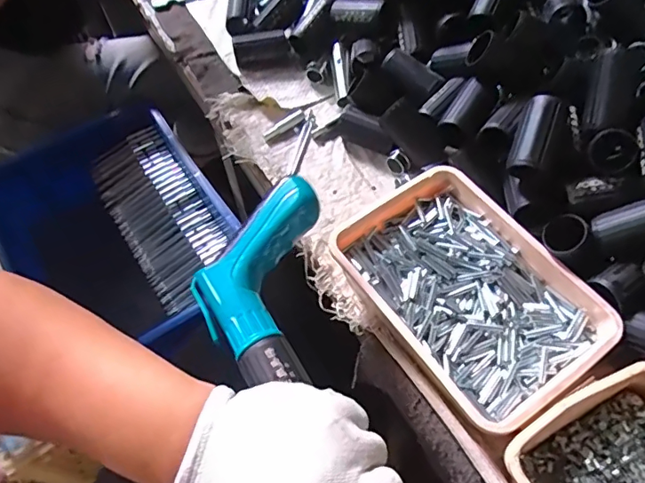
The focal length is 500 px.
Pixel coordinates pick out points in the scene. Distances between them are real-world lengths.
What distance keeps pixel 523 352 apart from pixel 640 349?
7.7cm

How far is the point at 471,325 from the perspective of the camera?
0.397 meters

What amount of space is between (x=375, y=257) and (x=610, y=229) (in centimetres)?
17.9

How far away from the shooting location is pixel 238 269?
0.338 meters

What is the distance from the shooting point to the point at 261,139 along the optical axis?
523 mm

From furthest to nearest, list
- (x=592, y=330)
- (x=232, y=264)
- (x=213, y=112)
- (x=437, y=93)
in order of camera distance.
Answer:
(x=213, y=112) → (x=437, y=93) → (x=592, y=330) → (x=232, y=264)

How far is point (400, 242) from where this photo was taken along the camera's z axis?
0.423 m

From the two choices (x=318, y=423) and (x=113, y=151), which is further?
(x=113, y=151)

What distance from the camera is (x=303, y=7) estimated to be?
0.580 m

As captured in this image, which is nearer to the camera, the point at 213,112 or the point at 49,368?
the point at 49,368

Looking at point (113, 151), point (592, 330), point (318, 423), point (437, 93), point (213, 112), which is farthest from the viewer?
point (113, 151)

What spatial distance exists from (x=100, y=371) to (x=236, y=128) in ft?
1.065

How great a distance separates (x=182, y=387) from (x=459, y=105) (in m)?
0.333

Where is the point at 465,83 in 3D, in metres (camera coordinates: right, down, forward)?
(0.134, -0.148, 0.467)

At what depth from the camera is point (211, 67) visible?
58.5 centimetres

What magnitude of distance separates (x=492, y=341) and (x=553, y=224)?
0.105m

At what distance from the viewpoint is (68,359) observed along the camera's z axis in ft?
0.878

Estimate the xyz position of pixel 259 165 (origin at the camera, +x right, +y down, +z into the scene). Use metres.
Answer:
(-0.063, -0.077, 0.504)

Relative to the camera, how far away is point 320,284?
17.43 inches

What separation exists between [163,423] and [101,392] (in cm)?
3.7

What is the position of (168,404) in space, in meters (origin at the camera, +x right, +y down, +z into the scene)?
(-0.081, 0.085, 0.260)

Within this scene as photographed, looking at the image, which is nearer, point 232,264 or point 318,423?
point 318,423

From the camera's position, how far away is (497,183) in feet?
1.414
